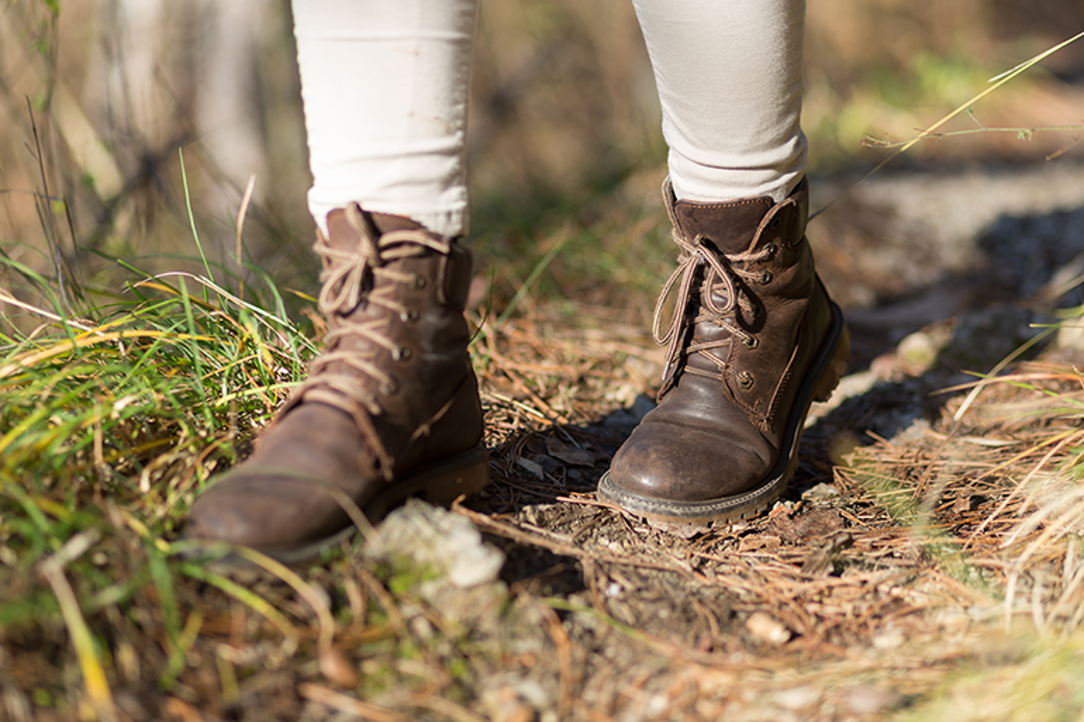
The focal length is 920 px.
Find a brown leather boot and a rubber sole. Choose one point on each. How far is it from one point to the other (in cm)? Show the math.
Brown leather boot: pixel (363, 399), depth ≈ 60.9 cm
Rubber sole: pixel (386, 501), depth ≈ 62.1 cm
Gap across the image ≈ 7.1 cm
Depth gap = 62.1 - 60.9 = 1.2 cm
Straight-line distance = √(gap across the image² + depth gap²) = √(7.1² + 1.2²) = 7.2 cm
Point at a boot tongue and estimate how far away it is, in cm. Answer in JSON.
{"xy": [722, 221], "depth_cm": 72.0}
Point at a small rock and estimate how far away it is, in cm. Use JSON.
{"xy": [437, 543], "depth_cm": 57.8}
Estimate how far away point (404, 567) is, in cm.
57.4
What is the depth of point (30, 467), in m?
0.58
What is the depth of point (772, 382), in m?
0.75
